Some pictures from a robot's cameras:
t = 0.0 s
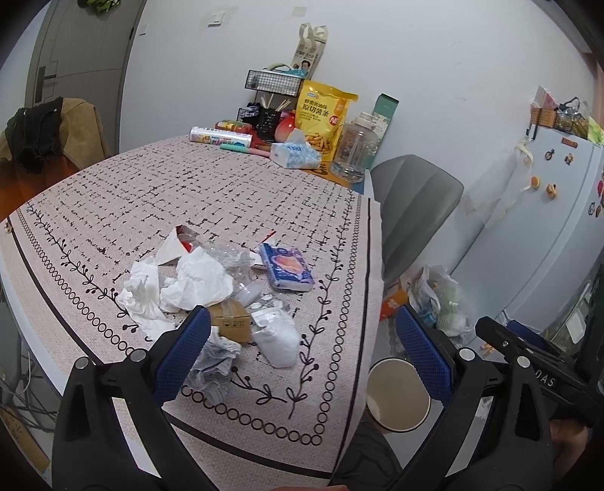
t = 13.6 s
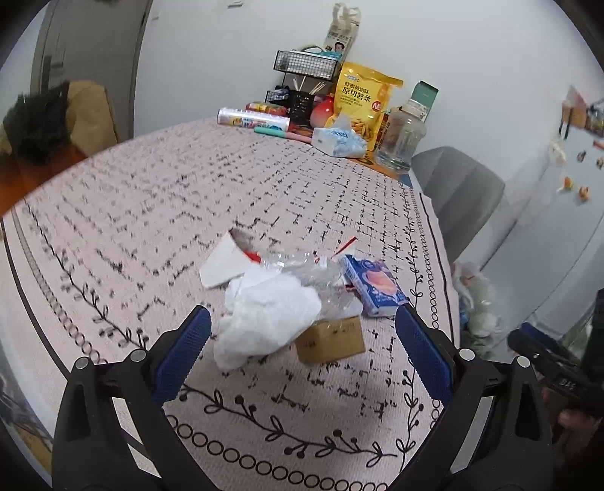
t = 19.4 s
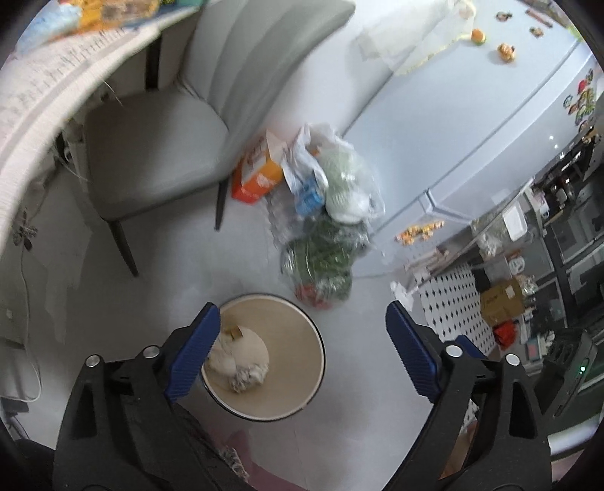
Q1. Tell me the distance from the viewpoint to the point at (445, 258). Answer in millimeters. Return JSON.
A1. {"estimate_mm": 1206}

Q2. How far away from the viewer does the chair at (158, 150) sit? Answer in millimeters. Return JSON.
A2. {"estimate_mm": 432}

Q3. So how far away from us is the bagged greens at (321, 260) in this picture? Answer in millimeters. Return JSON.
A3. {"estimate_mm": 803}

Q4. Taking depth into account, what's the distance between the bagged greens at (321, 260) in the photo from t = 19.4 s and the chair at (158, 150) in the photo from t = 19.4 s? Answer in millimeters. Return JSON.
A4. {"estimate_mm": 609}

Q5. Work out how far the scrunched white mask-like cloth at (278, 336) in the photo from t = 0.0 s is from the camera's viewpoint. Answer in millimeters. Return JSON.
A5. {"estimate_mm": 174}

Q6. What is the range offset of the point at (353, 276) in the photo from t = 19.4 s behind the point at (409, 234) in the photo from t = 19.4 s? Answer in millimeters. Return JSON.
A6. {"estimate_mm": 336}

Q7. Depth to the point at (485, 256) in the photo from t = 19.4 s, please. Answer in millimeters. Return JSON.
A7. {"estimate_mm": 1028}

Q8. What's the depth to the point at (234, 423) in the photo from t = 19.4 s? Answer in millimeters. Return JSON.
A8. {"estimate_mm": 596}

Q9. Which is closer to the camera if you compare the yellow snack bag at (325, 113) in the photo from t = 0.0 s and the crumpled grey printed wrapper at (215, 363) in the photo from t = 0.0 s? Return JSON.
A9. {"estimate": "crumpled grey printed wrapper"}

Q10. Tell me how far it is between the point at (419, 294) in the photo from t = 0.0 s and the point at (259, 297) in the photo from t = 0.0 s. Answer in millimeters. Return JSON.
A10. {"estimate_mm": 1050}

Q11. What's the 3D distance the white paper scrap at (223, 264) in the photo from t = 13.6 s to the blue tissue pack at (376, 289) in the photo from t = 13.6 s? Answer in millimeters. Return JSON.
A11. {"estimate_mm": 136}

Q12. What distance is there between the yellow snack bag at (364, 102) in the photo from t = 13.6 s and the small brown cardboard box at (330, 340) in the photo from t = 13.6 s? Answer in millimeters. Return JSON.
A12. {"estimate_mm": 741}

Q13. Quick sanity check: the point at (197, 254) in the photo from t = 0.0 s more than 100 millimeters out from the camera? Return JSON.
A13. {"estimate": true}

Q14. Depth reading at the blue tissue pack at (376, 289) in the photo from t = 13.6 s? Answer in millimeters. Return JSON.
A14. {"estimate_mm": 203}

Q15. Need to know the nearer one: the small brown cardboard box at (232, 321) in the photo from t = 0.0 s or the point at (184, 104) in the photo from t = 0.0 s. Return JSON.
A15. {"estimate": "small brown cardboard box at (232, 321) in the photo from t = 0.0 s"}

